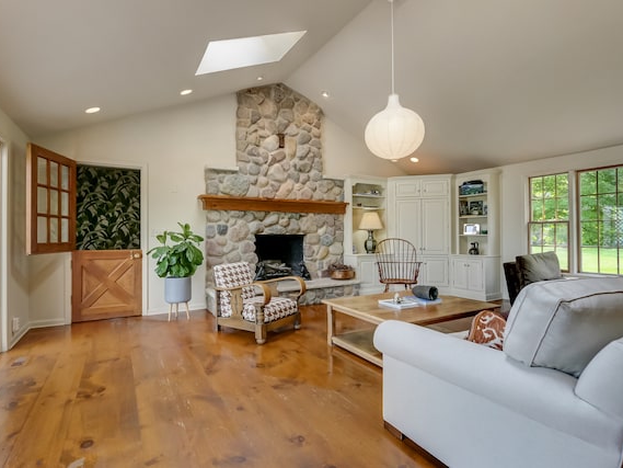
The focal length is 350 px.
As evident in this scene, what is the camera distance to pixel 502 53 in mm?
3781

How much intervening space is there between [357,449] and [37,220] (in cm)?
376

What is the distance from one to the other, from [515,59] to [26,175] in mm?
5158

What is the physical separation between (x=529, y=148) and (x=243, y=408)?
209 inches

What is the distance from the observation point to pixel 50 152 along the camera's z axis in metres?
3.68

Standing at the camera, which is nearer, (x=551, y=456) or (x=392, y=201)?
(x=551, y=456)

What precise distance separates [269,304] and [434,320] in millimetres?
1724

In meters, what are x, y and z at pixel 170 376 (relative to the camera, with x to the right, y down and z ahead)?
(-1.13, 1.14, 2.73)

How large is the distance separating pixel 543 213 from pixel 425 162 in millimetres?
2095

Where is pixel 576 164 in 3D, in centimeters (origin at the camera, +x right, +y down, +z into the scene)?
(375, -98, 503)

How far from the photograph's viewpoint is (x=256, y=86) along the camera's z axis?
550 cm

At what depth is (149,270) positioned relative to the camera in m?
4.83

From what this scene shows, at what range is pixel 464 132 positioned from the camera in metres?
5.34

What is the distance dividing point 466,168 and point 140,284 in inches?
227

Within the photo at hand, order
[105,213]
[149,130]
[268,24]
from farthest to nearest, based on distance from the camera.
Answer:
1. [105,213]
2. [149,130]
3. [268,24]

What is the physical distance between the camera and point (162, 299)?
4914mm

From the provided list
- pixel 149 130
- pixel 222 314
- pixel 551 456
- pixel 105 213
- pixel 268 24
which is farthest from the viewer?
pixel 105 213

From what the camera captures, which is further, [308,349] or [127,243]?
[127,243]

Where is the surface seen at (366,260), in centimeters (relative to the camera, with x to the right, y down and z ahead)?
(98, 47, 628)

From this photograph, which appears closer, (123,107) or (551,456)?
(551,456)

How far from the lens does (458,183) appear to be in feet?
20.9

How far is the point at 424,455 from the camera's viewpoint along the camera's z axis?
177 centimetres

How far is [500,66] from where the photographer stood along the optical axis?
395cm
